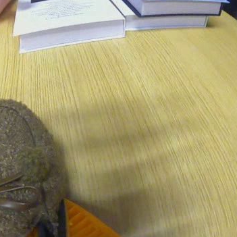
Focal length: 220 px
Prompt: please estimate depth for the white book at pixel x=67, y=15
(a) 0.102 m (b) 0.174 m (c) 0.509 m (d) 0.298 m
Response: d

Prompt: Estimate the camera's range to the desk at pixel x=190, y=130.
(a) 1.096 m (b) 0.236 m (c) 0.109 m (d) 0.508 m
Response: b

Prompt: whats closer to the camera point x=190, y=59 or point x=223, y=183
(a) point x=190, y=59 (b) point x=223, y=183
Response: b

Prompt: The desk at pixel x=190, y=130 and the white book at pixel x=67, y=15: distance?
(a) 0.388 m (b) 0.253 m
Response: b

